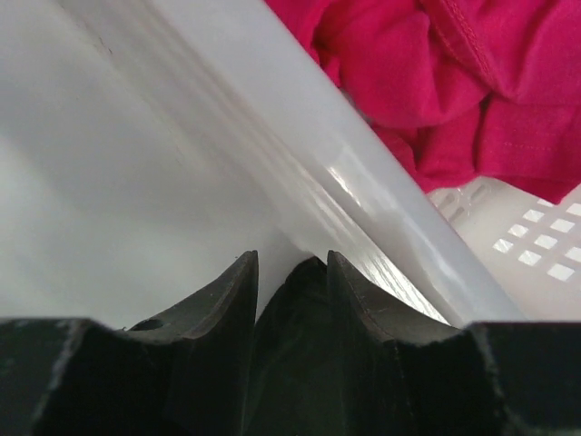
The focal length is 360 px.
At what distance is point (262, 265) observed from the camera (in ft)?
0.55

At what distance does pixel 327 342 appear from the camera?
17.9 centimetres

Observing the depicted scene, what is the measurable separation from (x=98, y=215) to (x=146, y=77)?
0.06m

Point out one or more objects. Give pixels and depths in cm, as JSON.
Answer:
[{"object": "white basket", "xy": [363, 173], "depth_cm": 6.6}, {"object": "red t-shirt", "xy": [472, 82], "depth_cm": 13.9}]

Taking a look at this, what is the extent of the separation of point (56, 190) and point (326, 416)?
167mm

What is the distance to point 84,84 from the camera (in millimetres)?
143

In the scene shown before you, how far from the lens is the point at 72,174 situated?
147mm

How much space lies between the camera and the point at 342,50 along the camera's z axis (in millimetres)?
118

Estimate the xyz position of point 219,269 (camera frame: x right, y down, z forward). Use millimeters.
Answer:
(-35, 22, 163)

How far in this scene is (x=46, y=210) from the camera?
14.7 cm

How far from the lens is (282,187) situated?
0.16m

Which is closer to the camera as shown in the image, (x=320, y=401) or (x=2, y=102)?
(x=2, y=102)

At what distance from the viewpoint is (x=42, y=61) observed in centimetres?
13.9

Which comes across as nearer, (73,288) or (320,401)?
(73,288)

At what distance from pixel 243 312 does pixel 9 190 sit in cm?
11.4

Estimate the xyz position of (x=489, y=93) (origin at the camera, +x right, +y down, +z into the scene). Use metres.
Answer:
(0.088, -0.057, 0.158)

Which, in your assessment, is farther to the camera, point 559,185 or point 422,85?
point 559,185

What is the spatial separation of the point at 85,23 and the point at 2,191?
7.6cm
